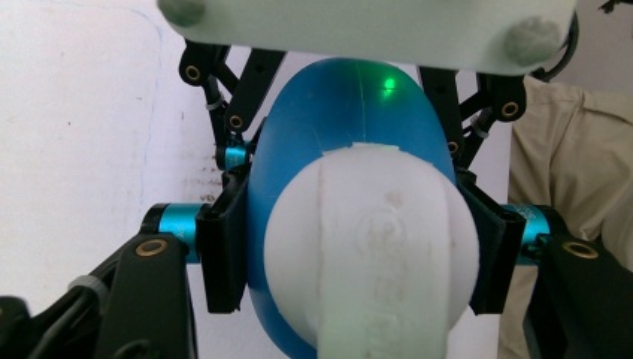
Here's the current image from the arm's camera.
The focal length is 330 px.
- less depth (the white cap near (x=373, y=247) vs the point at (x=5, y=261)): The white cap near (x=373, y=247).
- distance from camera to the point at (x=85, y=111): 266 millimetres.
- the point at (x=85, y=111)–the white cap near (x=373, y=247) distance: 300 millimetres.
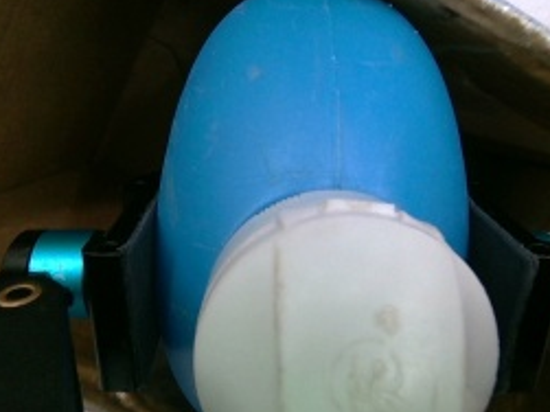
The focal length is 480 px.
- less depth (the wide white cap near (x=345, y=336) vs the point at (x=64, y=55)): The wide white cap near (x=345, y=336).
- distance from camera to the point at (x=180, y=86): 236 millimetres.
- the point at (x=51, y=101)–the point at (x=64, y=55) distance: 16 millimetres.
